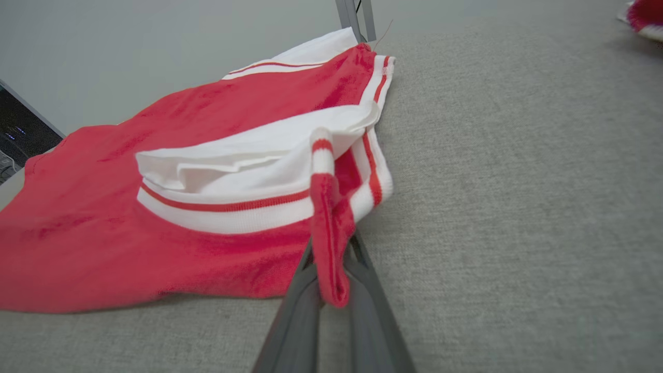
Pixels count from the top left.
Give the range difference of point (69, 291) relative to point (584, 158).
Approximately 3.3 centimetres.
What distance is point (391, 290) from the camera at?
Approximately 9.8 centimetres.
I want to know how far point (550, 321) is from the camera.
Approximately 7.8 centimetres.
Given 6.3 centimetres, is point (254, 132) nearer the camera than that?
Nope.
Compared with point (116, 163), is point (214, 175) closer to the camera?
Yep.
